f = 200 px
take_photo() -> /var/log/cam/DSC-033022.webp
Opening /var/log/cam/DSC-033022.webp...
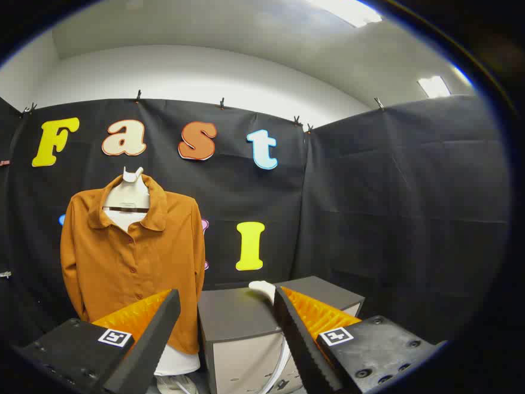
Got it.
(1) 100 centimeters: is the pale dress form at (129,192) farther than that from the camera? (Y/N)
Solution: N
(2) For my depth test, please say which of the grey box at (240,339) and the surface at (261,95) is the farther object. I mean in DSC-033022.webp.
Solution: the surface at (261,95)
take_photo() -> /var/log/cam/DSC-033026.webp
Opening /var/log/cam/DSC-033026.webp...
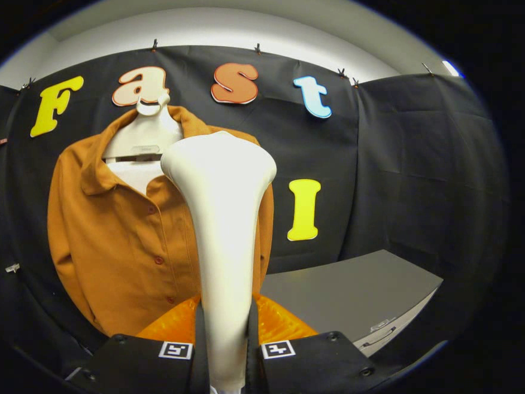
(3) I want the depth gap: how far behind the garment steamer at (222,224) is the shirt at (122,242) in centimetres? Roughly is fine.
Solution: 15 centimeters
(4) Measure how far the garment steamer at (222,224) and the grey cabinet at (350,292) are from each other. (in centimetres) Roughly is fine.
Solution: 43 centimeters
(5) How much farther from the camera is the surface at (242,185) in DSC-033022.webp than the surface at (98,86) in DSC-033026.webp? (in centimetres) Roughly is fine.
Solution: 61 centimeters
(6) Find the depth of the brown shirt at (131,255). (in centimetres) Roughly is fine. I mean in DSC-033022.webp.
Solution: 41 centimeters
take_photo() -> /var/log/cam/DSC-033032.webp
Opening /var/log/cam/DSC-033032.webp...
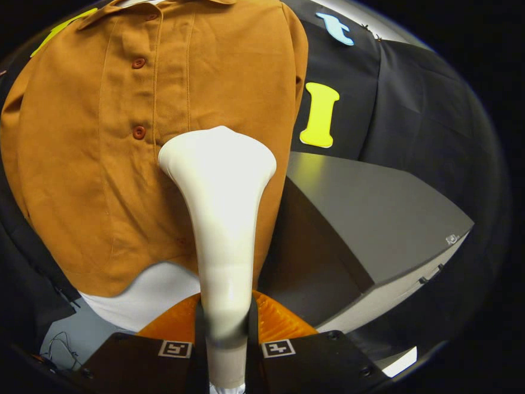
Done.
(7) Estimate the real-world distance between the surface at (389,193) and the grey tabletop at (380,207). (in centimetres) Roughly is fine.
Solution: 8 centimeters
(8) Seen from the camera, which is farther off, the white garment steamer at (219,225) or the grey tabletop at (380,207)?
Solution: the grey tabletop
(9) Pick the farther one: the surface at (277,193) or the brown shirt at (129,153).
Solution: the surface at (277,193)
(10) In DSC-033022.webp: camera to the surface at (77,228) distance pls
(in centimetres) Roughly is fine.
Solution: 35 centimeters
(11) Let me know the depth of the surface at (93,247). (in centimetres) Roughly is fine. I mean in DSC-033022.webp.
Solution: 37 centimeters
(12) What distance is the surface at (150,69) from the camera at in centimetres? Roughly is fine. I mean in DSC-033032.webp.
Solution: 14 centimeters
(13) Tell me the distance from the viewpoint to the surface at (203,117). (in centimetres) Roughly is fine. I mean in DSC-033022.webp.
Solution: 99 centimeters
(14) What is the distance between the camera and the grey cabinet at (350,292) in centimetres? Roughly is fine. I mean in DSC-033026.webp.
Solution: 38 centimeters
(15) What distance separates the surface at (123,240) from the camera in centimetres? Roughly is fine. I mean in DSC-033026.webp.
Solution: 26 centimeters
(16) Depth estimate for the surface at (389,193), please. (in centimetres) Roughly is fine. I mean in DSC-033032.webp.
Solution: 26 centimeters
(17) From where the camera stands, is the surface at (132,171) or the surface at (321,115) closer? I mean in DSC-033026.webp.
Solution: the surface at (132,171)
